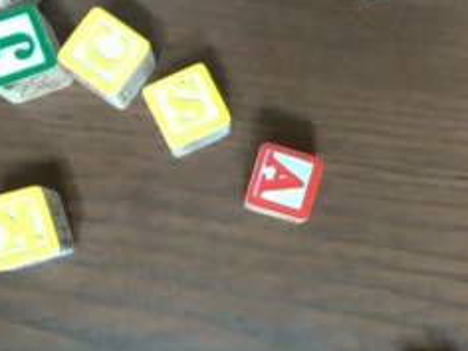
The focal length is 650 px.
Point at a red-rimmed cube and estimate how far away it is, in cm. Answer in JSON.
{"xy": [280, 185], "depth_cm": 28.9}
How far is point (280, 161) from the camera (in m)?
0.290
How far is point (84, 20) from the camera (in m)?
0.279
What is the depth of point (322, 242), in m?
0.322
